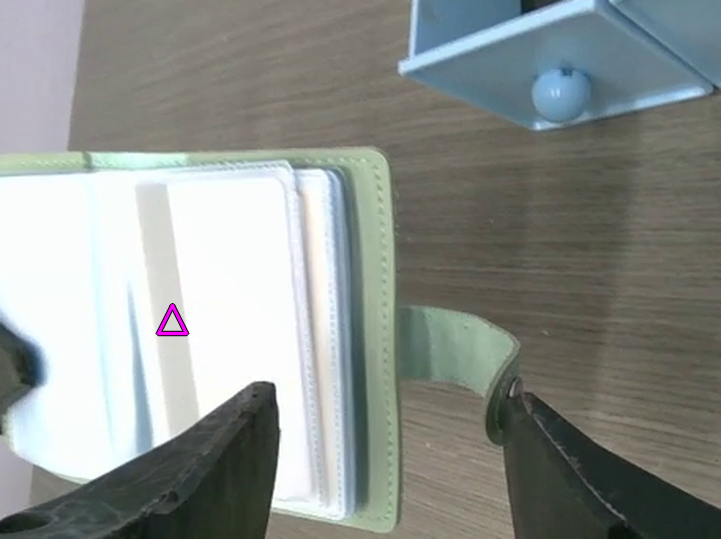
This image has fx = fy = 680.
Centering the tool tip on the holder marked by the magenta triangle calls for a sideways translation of six centimetres to the left.
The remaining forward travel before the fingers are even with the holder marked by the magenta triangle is four centimetres.
